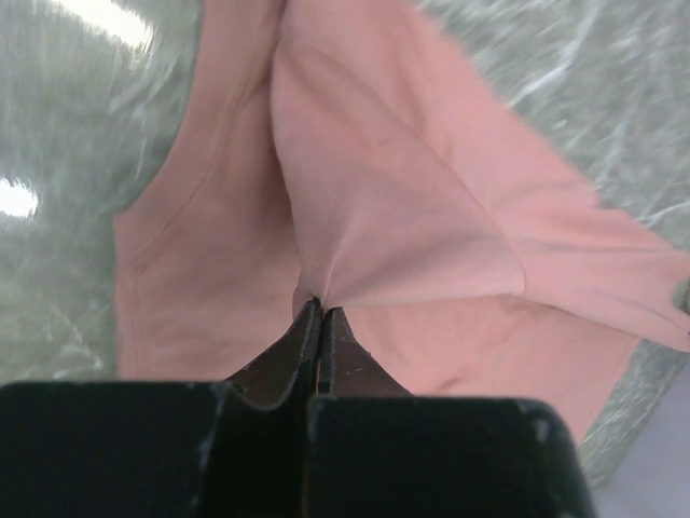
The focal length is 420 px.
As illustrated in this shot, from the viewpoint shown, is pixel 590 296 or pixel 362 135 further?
pixel 590 296

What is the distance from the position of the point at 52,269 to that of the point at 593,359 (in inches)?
22.76

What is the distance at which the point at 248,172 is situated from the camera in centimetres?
23.7

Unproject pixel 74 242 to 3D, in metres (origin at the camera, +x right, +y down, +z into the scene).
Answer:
(-0.135, -0.010, 0.210)

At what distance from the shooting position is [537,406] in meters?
0.034

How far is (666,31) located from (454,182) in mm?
270

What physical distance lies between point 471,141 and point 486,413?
0.301 meters

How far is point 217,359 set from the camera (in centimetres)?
27.3

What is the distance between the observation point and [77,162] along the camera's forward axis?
0.198 m

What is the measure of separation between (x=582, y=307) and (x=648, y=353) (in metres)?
0.271

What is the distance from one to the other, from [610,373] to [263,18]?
0.610 meters

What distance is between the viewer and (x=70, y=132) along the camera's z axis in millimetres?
192

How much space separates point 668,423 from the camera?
715 mm

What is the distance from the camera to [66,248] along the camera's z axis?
0.209 m

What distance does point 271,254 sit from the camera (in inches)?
10.39

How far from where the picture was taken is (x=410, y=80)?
0.264 metres

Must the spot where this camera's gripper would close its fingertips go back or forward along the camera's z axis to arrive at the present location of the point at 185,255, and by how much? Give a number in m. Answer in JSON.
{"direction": "forward", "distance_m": 0.089}

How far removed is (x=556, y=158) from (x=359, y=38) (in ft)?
0.696

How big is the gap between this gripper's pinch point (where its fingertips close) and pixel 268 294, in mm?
132

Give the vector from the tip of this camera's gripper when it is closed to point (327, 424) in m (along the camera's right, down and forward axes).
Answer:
(0.005, -0.005, -0.117)

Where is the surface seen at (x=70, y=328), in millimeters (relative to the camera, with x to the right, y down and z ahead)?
(-146, 36, 223)

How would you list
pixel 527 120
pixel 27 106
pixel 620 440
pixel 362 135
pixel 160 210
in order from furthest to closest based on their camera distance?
pixel 620 440, pixel 527 120, pixel 362 135, pixel 160 210, pixel 27 106

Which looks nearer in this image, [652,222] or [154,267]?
[154,267]

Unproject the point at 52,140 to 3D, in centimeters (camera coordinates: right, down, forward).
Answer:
(-13.3, -5.5, 19.0)

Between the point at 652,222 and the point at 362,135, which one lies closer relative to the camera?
the point at 362,135

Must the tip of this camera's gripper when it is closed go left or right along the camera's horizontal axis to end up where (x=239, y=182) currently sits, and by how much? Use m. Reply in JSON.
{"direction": "left", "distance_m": 0.052}

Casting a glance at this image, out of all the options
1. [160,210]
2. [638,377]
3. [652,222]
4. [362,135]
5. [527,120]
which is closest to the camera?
[160,210]
